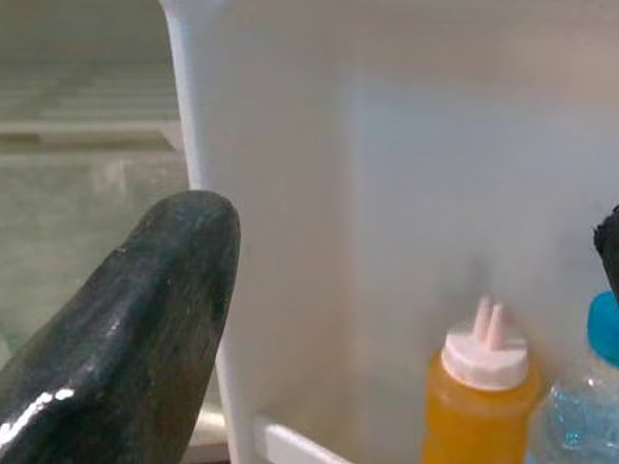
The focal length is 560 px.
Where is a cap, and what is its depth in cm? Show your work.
Pixel: (485, 353)
Edge pixels: (461, 325), (518, 384)
Apparent span = sqrt((518 - 461)^2 + (384 - 325)^2) = 82 px
Physical span ≈ 3.2 cm
Distance from the camera = focal length * physical span / apparent span = 560 * 3.2 / 82 = 21.9 cm
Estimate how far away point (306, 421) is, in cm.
26.8
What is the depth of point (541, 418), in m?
0.21
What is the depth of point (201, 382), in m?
0.08
